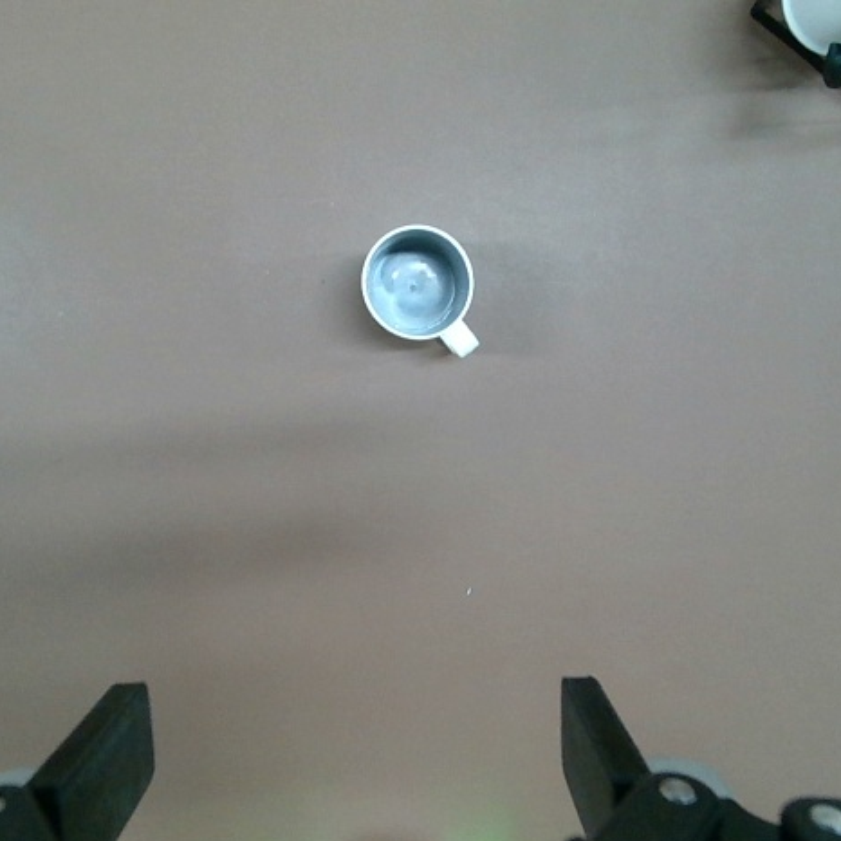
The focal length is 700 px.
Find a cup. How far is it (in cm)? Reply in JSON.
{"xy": [419, 271], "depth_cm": 59.4}
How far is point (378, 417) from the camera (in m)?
0.622
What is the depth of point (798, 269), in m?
0.602
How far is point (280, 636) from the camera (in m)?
0.658
